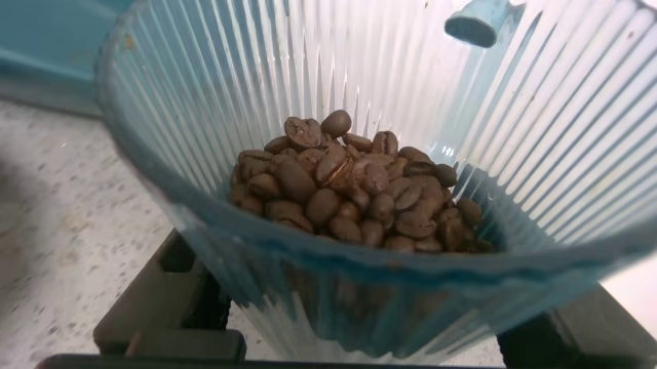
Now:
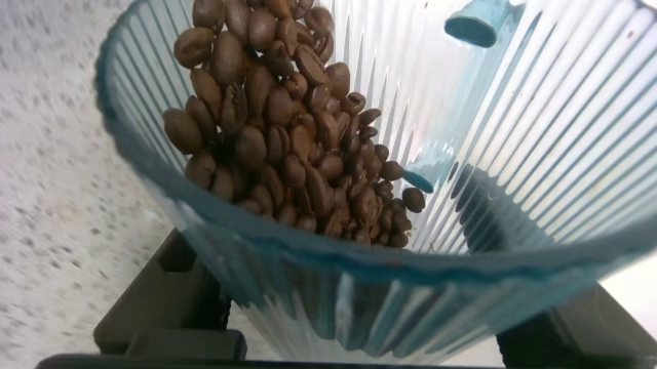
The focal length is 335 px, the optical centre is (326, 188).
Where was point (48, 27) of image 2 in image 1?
[123, 185]
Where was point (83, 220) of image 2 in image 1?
hidden
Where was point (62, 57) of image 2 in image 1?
[132, 208]
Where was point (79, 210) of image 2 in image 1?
hidden
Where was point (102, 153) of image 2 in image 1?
hidden
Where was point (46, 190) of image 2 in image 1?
hidden
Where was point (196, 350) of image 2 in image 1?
on the gripper
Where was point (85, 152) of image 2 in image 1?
hidden
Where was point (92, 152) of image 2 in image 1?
hidden
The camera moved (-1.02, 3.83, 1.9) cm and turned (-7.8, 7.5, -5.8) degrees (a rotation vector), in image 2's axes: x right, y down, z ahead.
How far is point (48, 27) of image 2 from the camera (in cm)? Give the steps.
Same point in image 1: (123, 185)
Lens distortion: small
With the camera's turn undone = (123, 185) rotated by (7.8, -7.5, 5.8) degrees = (58, 111)
Disparity in y = 111 - 27 = 84 px
Pixels from centre = 111 - 188 = -77 px
Depth = (focal length * move down - pixels from centre * move ahead) / disparity = (335 * 3.83 - (-77) * 1.9) / 84 = (1283.05 - (-146.3)) / 84 = 1429.35 / 84 = 17.0 cm
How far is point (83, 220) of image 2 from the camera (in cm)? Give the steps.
Same point in image 1: hidden, so can't triangulate
Depth ≈ 15.6 cm
